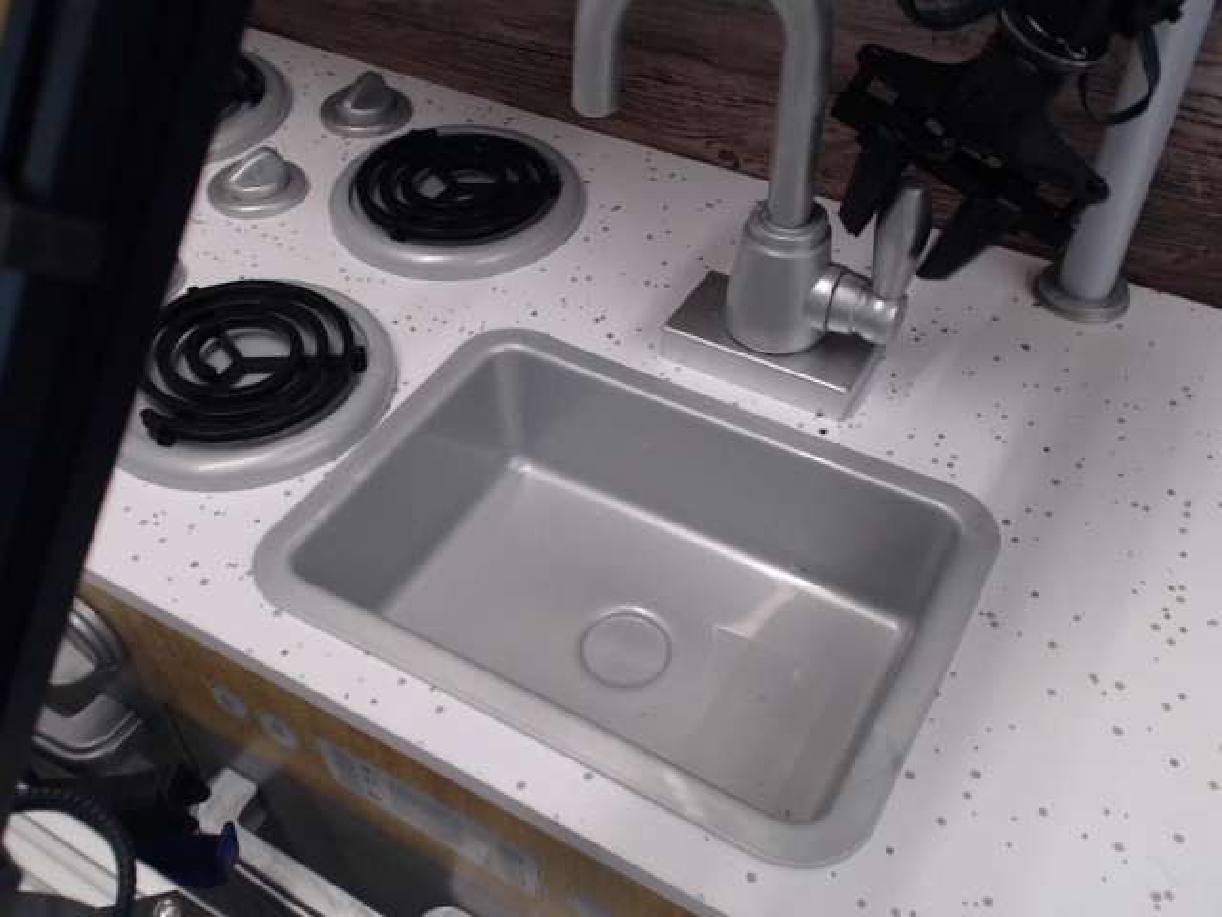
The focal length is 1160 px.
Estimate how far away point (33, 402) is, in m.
0.147
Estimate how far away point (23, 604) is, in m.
0.162
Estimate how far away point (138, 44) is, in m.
0.132
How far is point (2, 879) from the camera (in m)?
0.188
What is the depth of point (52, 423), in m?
0.150
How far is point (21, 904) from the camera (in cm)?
26.1
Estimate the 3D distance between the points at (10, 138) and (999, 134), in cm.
35.1
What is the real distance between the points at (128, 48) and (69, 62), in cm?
0.7
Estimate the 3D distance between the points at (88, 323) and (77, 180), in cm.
1.9
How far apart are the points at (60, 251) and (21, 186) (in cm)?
0.8
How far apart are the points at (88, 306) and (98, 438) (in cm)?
2.0
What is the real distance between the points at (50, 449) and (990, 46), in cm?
33.9
